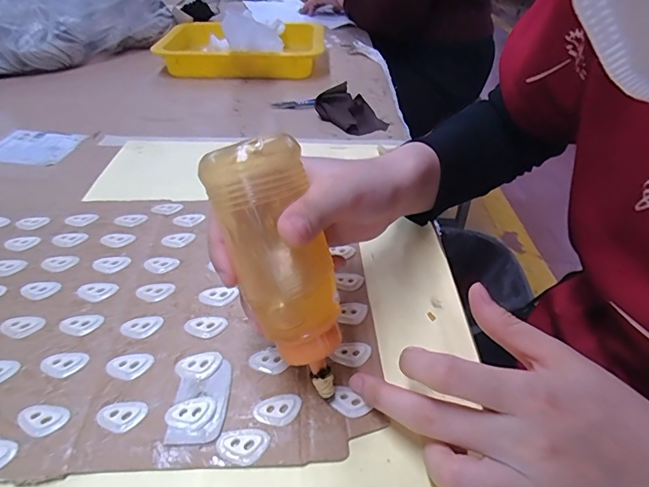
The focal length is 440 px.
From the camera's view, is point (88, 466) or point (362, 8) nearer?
point (88, 466)

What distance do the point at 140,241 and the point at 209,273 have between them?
0.072 m

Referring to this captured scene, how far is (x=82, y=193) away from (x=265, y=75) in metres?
0.340

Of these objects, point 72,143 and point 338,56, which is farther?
point 338,56

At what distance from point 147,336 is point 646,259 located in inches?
11.96

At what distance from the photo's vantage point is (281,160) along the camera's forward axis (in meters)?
0.204

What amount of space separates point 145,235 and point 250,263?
182mm

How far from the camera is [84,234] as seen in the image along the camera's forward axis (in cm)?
34.9

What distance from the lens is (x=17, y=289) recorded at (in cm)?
30.1

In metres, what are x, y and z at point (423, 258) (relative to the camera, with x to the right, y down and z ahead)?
(0.078, 0.011, 0.348)

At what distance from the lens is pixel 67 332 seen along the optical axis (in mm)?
275

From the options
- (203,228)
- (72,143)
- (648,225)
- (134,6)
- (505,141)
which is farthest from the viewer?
(134,6)

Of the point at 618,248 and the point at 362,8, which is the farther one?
the point at 362,8

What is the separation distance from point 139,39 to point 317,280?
2.302 feet

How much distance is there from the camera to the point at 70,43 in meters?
0.650

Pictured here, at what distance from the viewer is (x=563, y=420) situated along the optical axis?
19.6 centimetres

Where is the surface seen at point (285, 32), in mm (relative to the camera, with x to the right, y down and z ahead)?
(-66, -355, 739)

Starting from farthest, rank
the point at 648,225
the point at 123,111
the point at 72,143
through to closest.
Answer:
the point at 123,111, the point at 72,143, the point at 648,225

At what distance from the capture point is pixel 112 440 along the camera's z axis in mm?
225

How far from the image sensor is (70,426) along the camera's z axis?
0.229 m

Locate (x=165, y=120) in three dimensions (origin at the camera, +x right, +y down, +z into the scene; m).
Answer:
(-0.196, -0.152, 0.541)

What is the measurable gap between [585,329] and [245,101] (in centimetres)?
45.8

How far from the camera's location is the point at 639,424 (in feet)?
0.665
